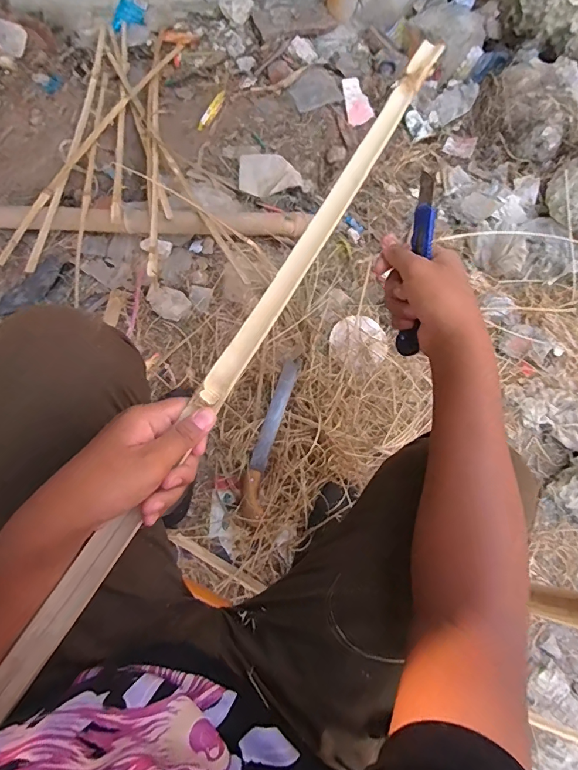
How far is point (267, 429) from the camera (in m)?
0.784
